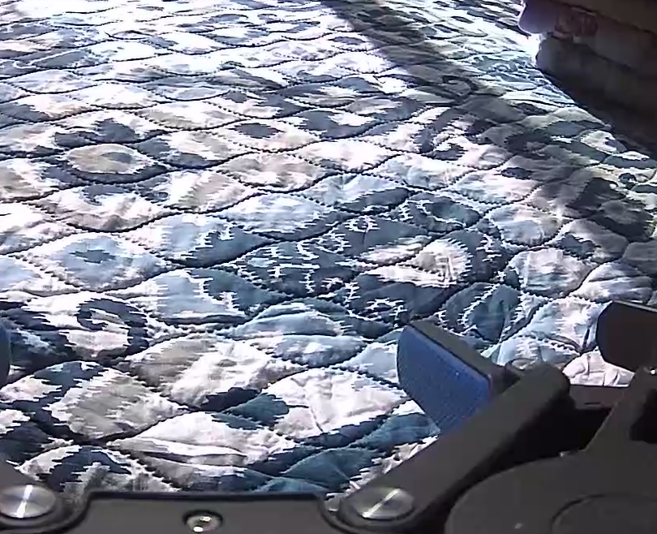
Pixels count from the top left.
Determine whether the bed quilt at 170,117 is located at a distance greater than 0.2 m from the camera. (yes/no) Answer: yes
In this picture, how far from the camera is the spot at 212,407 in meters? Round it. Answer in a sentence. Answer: In this image, the depth of the spot at 212,407 is roughly 0.28 m.
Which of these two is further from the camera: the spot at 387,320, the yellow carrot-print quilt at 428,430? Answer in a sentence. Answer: I can't tell, because I don't see any yellow carrot-print quilt.
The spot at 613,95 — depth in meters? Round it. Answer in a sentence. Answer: The spot at 613,95 lies at roughly 0.63 m from the camera.
